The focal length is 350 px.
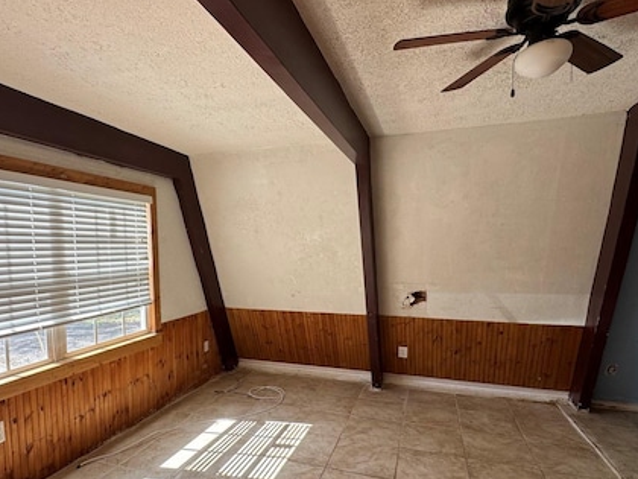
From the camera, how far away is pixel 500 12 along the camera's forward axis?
5.20 ft

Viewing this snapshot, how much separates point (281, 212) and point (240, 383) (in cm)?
200

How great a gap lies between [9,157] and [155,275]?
1441 millimetres

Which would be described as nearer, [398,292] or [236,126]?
[236,126]

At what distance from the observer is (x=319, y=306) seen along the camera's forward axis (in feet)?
11.9

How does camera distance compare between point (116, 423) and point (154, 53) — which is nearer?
point (154, 53)

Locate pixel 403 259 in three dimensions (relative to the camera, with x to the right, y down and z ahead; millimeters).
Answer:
(743, 210, 3298)

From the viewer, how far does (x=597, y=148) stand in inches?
108

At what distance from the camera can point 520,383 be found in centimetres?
350

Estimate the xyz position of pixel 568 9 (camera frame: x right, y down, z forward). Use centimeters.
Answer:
(86, -78, 142)

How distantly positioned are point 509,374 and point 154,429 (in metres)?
3.33

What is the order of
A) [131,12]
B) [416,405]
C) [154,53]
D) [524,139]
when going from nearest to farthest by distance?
[131,12], [154,53], [524,139], [416,405]

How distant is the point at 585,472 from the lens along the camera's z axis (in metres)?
2.38

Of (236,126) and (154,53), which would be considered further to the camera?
(236,126)

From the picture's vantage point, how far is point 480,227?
305cm

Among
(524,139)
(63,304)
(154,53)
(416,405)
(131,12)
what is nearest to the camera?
(131,12)

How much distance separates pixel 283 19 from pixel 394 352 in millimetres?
3200

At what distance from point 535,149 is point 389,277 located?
147 cm

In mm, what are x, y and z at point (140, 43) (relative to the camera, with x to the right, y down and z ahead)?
(-783, -834, 1548)

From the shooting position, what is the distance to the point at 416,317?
11.5ft

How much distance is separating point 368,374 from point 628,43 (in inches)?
127

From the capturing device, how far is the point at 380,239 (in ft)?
10.7

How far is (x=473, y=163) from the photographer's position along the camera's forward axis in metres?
2.89
